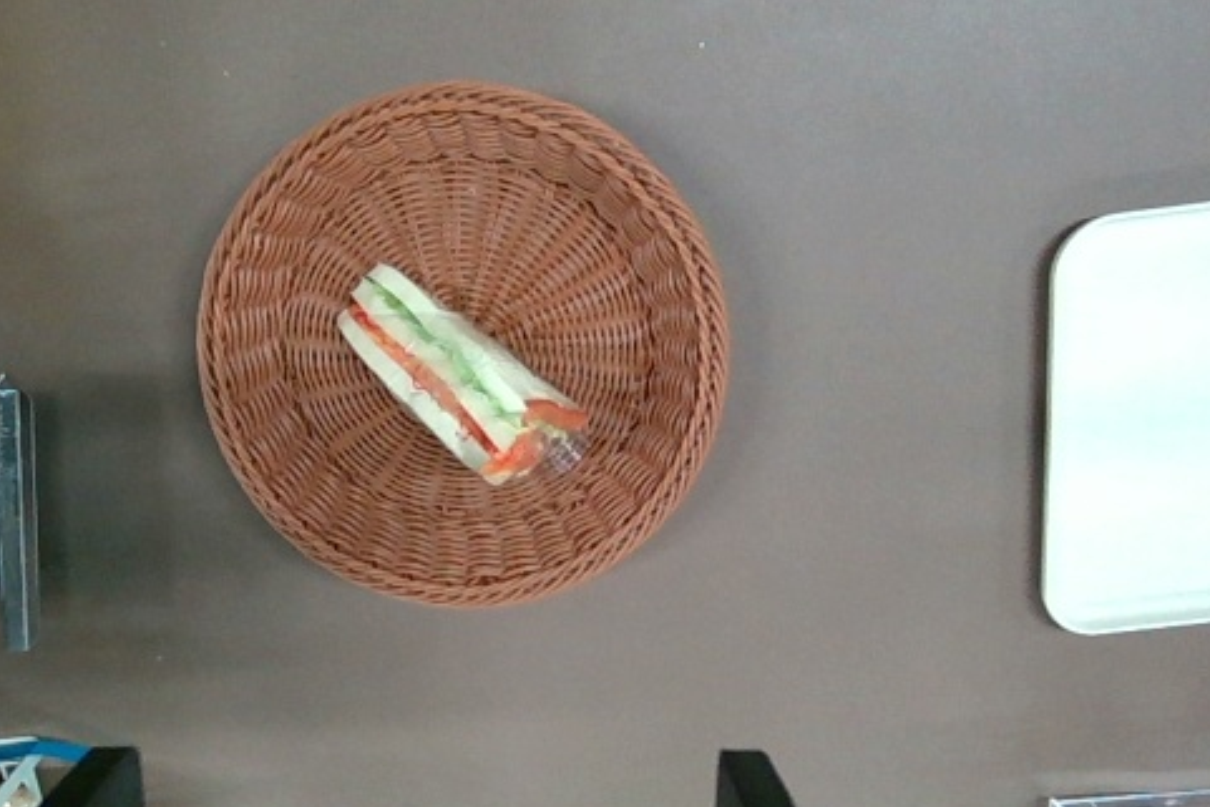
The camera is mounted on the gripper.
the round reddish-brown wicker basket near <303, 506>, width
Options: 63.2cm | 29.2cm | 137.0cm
29.2cm
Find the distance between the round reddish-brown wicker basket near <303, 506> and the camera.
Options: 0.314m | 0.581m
0.581m
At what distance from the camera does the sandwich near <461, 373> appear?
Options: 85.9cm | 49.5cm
49.5cm
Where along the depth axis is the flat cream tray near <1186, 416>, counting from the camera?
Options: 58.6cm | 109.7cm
58.6cm
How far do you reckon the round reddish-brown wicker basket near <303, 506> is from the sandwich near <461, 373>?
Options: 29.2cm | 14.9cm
14.9cm
